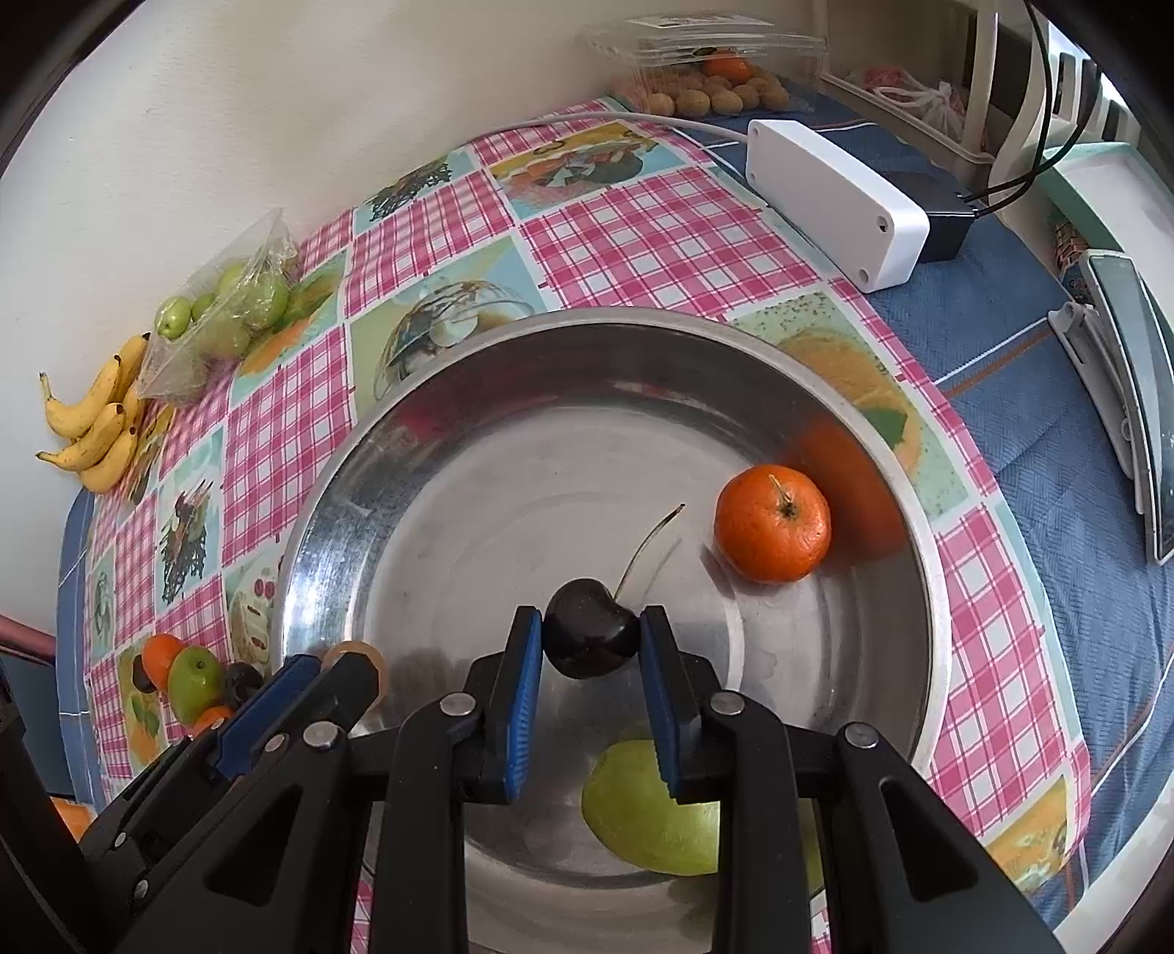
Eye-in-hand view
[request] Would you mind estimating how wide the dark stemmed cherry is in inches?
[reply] 1.0 inches
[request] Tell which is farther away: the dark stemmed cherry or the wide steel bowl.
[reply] the wide steel bowl
